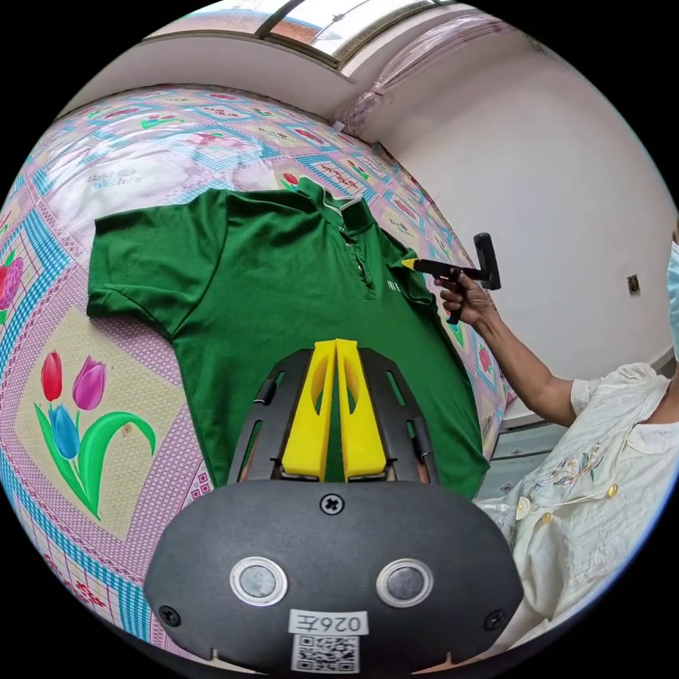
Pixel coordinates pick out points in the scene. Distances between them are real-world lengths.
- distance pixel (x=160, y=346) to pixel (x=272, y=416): 17.0 centimeters
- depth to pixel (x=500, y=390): 75.0 centimeters
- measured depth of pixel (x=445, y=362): 45.8 centimeters
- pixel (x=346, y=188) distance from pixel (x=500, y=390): 102.1 centimeters
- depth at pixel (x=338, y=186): 50.5 centimeters
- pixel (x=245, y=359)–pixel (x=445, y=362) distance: 44.0 centimeters
